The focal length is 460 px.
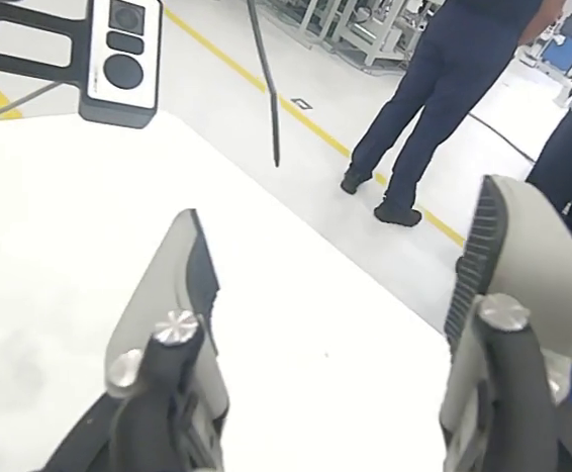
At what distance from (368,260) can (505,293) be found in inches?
72.38

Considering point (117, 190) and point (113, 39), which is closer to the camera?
point (113, 39)

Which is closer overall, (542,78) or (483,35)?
(483,35)

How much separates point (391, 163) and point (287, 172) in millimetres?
830

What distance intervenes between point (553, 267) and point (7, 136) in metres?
0.697

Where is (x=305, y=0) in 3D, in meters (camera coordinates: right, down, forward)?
(0.213, -2.254, 4.137)

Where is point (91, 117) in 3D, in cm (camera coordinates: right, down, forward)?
(-9.9, -6.2, 24.3)

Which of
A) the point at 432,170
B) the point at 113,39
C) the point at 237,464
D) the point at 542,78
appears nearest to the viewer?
the point at 113,39

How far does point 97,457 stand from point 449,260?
2213mm

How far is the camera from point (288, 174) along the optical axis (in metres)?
2.161

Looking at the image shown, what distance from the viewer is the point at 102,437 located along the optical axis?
0.272 ft

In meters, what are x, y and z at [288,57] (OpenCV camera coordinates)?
(0.043, -1.387, 3.397)

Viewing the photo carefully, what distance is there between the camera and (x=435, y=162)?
298.0 cm

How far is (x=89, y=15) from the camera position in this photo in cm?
23.8

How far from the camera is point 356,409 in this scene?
51.4cm

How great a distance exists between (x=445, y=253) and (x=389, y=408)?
69.88 inches

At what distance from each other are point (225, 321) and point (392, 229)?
1719 millimetres

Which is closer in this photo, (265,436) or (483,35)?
(265,436)

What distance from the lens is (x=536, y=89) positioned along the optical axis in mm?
5208

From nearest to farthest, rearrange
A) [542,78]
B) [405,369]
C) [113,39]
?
[113,39] < [405,369] < [542,78]

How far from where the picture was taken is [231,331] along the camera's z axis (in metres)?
0.532

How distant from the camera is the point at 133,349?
3.64 inches

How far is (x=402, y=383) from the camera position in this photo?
567 mm
